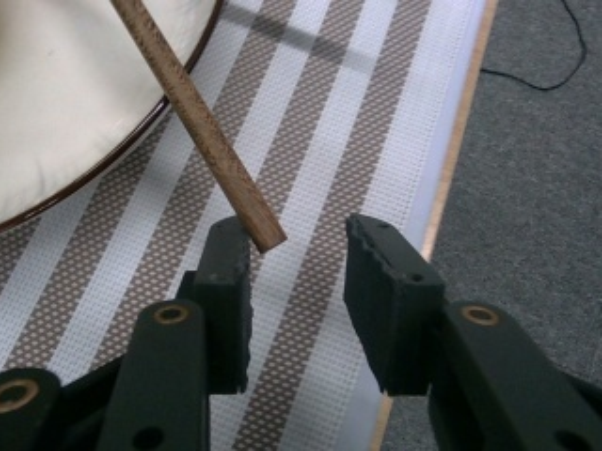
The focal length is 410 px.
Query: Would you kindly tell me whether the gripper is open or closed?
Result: The gripper is open.
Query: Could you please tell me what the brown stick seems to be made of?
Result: Wood
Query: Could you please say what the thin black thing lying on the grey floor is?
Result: It looks like a thin black cable or cord.
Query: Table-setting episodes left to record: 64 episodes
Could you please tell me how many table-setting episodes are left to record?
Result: There are 64 episodes left to record.
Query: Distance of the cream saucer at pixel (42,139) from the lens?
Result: Approximately 0.115 meters
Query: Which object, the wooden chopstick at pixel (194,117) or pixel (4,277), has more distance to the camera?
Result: Pixel (4,277)
